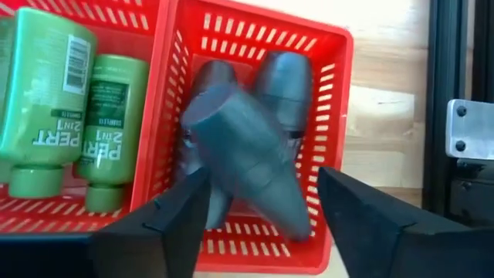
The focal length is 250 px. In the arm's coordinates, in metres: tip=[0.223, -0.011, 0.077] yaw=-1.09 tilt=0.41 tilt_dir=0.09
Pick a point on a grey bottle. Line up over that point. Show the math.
Grey bottle: at (247, 162)
Spot straight below the gripper: (263, 177)
Gap right in the picture ≈ -0.008 m
Gap up in the picture ≈ 0.008 m
Picture right, in the arm's axes = (cos(yaw), sin(yaw)) = (cos(-1.09), sin(-1.09)) = (0.462, -0.887)
Picture up, in the arm's axes = (-sin(yaw), cos(yaw)) = (0.887, 0.462)
Move = gap right · picture right + gap up · picture up = -0.008 · (0.462, -0.887) + 0.008 · (0.887, 0.462) = (0.003, 0.011) m
New position = tip + move = (0.223, -0.011) + (0.003, 0.011) = (0.226, 0.000) m
Distance to move = √(0.003² + 0.011²) = 0.011 m
Lined up before the move (within 0.02 m)? 0.011 < 0.02, so yes
